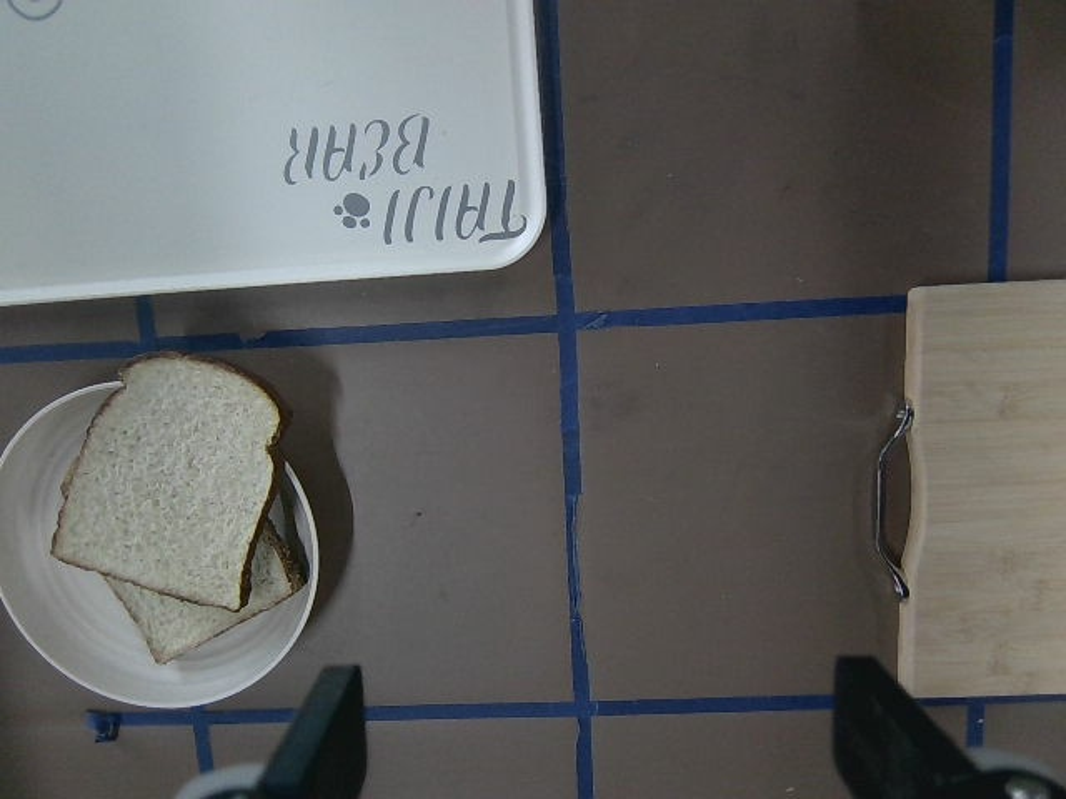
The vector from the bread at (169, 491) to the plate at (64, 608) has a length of 133 millimetres.
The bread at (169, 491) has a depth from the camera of 420 millimetres.
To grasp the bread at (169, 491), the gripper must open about 103 millimetres.
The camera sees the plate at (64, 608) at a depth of 474 millimetres.
